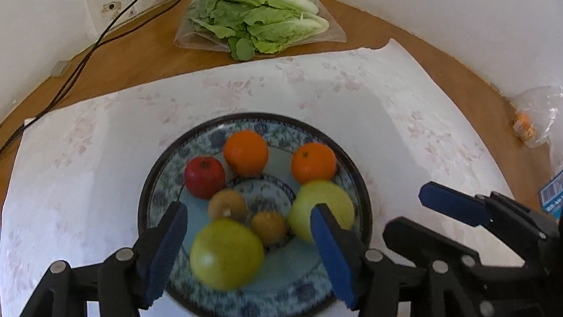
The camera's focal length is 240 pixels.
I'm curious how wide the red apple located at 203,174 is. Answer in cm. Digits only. 3.0
